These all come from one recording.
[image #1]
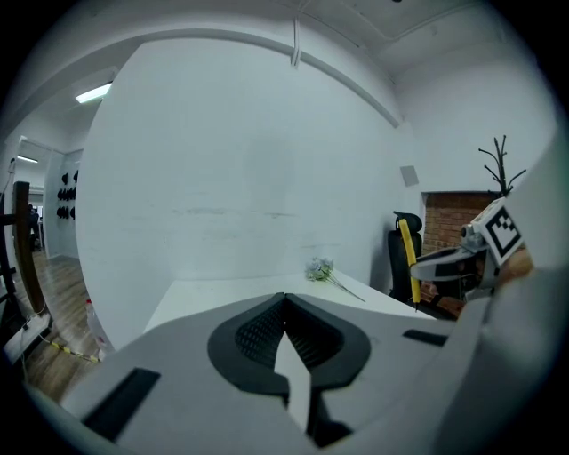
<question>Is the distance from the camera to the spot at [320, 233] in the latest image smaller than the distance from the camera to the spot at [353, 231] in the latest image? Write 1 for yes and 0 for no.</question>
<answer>1</answer>
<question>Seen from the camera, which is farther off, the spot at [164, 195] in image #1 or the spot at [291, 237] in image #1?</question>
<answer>The spot at [291, 237] in image #1 is further.</answer>
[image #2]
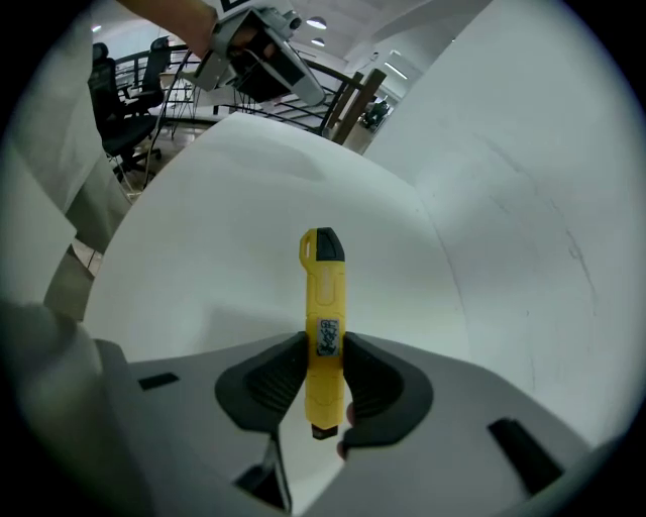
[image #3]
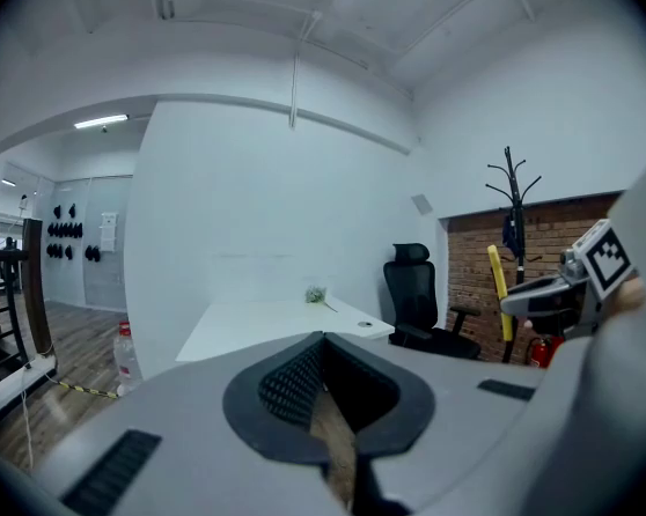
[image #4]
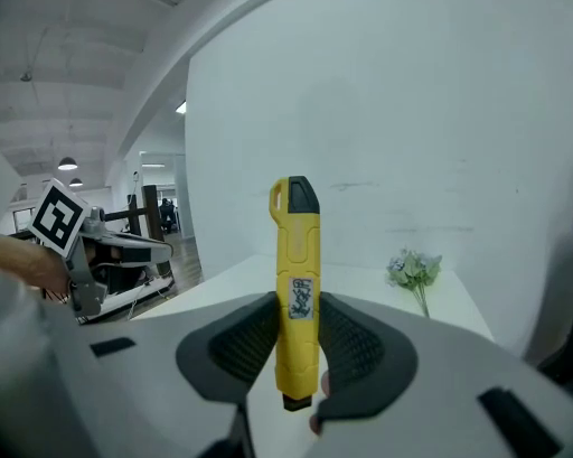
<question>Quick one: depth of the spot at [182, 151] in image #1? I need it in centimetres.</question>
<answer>Depth: 41.4 centimetres.</answer>
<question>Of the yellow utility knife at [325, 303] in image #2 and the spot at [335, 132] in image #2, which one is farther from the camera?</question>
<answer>The spot at [335, 132] in image #2, by depth.</answer>
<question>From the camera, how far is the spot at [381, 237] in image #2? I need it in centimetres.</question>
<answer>It's 25.2 centimetres away.</answer>
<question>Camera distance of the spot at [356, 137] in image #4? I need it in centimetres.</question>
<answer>46.5 centimetres.</answer>
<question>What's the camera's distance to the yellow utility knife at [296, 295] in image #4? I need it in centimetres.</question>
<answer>That's 10.8 centimetres.</answer>
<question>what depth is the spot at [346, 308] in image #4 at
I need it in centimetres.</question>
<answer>Close to 8.5 centimetres.</answer>
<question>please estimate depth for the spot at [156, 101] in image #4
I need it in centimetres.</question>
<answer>I'd estimate 128.6 centimetres.</answer>
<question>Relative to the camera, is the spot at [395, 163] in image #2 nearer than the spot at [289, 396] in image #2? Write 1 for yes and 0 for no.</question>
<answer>0</answer>
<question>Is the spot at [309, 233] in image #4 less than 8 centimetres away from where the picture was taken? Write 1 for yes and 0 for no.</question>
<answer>0</answer>
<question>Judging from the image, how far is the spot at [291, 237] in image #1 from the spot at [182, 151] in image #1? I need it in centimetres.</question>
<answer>My estimate is 59.6 centimetres.</answer>
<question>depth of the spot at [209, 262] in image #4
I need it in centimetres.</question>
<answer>Around 108.4 centimetres.</answer>
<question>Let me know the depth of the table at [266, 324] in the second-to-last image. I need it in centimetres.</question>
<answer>It's roughly 74.3 centimetres from the lens.</answer>
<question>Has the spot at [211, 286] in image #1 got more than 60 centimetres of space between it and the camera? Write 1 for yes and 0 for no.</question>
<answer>0</answer>
